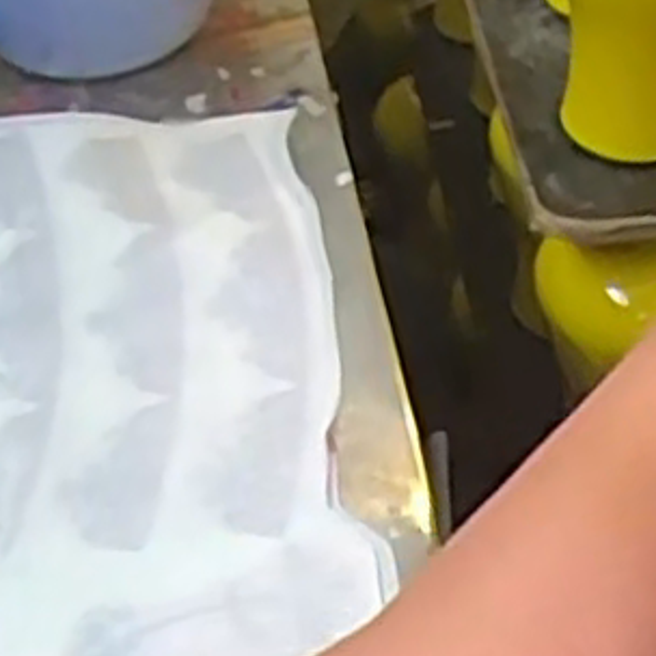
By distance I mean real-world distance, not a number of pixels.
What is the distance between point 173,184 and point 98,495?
0.16 metres

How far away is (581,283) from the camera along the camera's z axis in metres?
0.73

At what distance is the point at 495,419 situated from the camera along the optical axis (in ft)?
3.79

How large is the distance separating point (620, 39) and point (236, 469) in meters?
0.28

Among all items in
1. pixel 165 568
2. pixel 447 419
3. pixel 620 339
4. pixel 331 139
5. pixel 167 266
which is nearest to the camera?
pixel 165 568

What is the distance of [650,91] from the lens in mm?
630

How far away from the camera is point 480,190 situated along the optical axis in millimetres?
1118

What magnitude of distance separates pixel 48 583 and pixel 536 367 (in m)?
0.73

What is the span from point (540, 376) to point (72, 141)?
619 millimetres

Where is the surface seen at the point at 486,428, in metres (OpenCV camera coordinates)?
(0.129, 0.082, 1.164)

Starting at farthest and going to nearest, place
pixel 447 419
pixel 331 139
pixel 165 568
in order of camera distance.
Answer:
pixel 447 419
pixel 331 139
pixel 165 568

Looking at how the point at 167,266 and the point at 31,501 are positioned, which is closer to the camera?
the point at 31,501

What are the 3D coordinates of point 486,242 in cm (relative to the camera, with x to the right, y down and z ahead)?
(12.4, -6.7, 111.2)

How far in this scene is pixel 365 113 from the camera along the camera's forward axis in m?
1.29

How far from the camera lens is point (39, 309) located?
19.89 inches

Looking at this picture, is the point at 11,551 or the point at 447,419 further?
the point at 447,419

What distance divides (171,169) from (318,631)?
0.23m

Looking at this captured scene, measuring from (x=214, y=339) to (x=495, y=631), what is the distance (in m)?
0.27

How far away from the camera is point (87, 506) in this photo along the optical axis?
442 millimetres

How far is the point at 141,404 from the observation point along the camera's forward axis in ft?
1.56

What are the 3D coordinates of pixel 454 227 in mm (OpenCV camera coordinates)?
(99, -79, 1120)

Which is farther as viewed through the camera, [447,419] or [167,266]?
[447,419]

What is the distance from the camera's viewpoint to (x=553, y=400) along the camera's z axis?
3.724 ft
